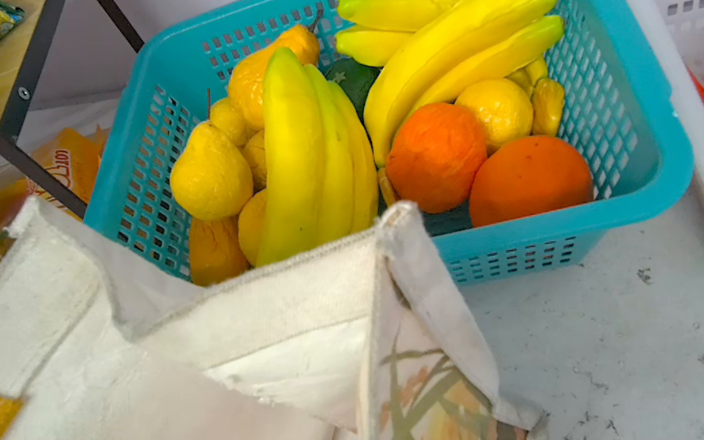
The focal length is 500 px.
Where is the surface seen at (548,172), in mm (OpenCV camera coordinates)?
(113, -25, 286)

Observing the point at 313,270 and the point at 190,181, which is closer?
the point at 313,270

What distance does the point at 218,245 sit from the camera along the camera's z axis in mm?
373

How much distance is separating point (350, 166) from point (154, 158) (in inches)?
6.58

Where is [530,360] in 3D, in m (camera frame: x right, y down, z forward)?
(0.111, 0.082, 0.307)

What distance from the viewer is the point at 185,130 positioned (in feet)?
1.447

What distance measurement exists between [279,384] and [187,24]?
357 mm

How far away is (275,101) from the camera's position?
0.309m

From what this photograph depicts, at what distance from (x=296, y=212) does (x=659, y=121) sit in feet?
0.636

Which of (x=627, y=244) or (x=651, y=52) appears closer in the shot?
(x=651, y=52)

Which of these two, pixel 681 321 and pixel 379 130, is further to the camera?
pixel 379 130

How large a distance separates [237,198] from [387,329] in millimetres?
267

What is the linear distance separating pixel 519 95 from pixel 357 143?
0.116 meters

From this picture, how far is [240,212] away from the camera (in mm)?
369

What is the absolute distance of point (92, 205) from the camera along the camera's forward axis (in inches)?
13.53

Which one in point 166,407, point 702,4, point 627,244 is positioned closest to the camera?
point 166,407

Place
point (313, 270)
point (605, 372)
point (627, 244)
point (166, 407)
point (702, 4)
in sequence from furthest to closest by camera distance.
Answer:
point (702, 4) > point (627, 244) > point (605, 372) > point (166, 407) > point (313, 270)

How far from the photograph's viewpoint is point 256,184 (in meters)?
0.382

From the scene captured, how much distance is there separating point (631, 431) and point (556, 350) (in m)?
0.056

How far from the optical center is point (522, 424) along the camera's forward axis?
11.44 inches

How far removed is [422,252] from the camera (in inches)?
4.56

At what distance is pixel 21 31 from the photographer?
1.133 feet

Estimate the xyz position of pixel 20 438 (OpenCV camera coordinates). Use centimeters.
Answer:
(-11.8, 7.3, 17.9)
